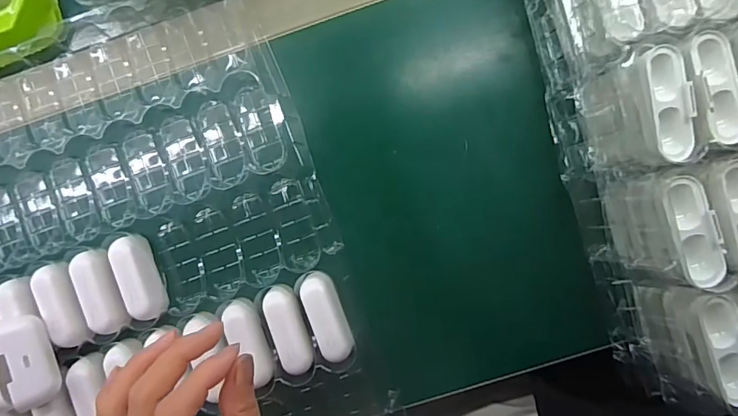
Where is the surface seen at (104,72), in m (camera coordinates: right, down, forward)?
(-0.207, -0.106, 0.358)

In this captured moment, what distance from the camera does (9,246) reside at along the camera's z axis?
1.165 feet

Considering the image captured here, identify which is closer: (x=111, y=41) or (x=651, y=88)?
(x=651, y=88)

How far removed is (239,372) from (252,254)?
12.9cm

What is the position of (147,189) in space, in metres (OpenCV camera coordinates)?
(-0.172, -0.014, 0.356)

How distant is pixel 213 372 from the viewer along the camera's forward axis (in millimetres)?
231

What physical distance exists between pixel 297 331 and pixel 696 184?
0.27 metres

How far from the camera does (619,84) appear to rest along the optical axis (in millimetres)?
302

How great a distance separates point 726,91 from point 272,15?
1.003 ft

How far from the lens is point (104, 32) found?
35.4cm

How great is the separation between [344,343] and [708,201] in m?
0.24

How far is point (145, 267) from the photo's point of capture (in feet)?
1.11

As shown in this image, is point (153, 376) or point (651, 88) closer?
point (153, 376)

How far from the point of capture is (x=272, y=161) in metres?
0.36

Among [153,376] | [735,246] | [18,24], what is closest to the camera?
[153,376]

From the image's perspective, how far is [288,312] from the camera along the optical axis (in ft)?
1.09

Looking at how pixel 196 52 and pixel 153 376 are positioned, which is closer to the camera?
pixel 153 376

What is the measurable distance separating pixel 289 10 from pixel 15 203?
263 millimetres

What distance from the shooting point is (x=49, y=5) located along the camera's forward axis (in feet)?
1.17

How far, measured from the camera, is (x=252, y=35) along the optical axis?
0.36m

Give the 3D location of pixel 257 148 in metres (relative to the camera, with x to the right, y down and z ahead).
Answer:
(-0.086, -0.045, 0.358)

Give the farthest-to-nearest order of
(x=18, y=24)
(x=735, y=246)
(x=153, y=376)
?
(x=18, y=24)
(x=735, y=246)
(x=153, y=376)

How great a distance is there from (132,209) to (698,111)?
1.261 ft
